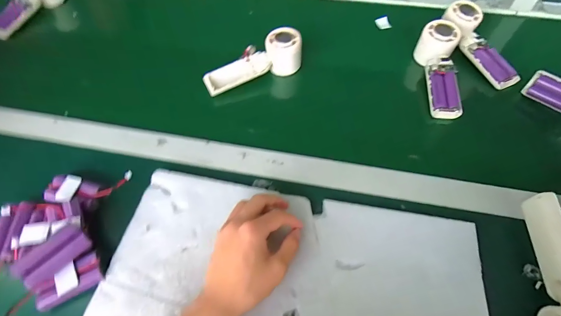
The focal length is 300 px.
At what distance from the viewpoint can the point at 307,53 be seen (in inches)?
26.29

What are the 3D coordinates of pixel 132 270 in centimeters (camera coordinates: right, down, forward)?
(-16.4, 12.4, 32.9)

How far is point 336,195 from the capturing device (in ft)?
1.245

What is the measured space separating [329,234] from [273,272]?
3.48 inches

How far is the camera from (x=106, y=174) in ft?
1.267

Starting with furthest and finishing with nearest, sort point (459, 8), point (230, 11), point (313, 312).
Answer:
point (230, 11), point (459, 8), point (313, 312)

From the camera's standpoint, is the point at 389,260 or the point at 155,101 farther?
the point at 155,101

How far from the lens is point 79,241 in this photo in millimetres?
328

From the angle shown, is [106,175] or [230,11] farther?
[230,11]

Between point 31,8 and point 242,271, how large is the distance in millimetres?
694

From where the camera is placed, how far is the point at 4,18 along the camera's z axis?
23.08 inches

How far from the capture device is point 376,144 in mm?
645

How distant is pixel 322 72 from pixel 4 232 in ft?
1.946

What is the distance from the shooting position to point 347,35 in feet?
2.105

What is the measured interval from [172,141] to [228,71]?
15.1 centimetres

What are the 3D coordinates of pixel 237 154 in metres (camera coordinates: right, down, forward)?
(-0.062, -0.006, 0.424)

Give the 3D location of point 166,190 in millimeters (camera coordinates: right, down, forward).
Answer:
(-146, 42, 384)

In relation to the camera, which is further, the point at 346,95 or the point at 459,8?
the point at 346,95

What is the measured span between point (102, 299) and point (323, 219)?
0.841 feet

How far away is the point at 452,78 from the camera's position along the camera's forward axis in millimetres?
457

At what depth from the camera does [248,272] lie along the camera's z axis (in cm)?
28.2

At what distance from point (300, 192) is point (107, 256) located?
237 millimetres

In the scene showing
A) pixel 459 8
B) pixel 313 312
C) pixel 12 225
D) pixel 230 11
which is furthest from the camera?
pixel 230 11
